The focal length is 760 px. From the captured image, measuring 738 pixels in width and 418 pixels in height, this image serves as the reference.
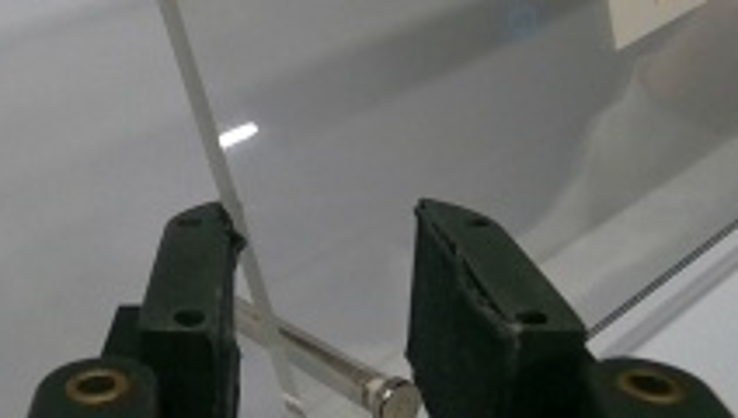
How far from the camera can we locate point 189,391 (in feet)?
0.243

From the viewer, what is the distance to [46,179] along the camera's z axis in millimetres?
163

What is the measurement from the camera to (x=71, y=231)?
0.519 feet

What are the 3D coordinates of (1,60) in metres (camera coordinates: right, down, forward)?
(-0.092, -0.038, 0.178)

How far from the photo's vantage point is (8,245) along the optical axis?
15.1cm

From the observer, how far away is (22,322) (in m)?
0.143

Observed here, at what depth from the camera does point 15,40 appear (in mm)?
183

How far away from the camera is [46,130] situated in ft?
0.561

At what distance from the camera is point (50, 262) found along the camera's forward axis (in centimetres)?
15.2

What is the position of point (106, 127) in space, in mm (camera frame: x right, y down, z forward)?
(-64, -20, 177)

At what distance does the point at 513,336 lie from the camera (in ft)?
0.253

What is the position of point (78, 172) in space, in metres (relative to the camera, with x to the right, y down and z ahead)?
(-0.067, -0.009, 0.167)
